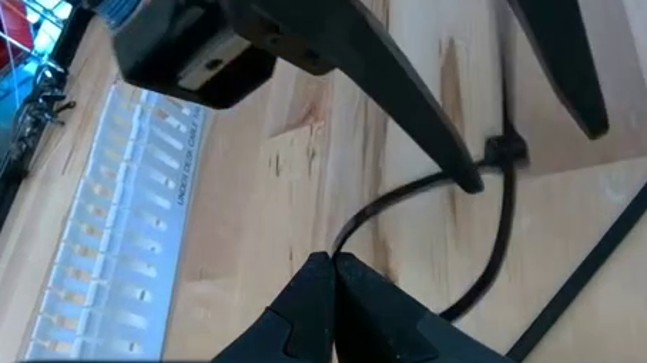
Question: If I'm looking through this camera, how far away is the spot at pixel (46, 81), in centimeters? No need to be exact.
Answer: 53 centimeters

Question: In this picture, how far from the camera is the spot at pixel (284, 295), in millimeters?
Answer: 82 millimeters

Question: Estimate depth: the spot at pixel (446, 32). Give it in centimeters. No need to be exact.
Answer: 23 centimeters

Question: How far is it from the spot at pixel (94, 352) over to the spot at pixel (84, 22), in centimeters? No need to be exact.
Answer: 55 centimeters

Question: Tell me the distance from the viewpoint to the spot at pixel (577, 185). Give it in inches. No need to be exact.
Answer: 6 inches

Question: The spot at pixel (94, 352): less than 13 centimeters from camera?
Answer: Nope

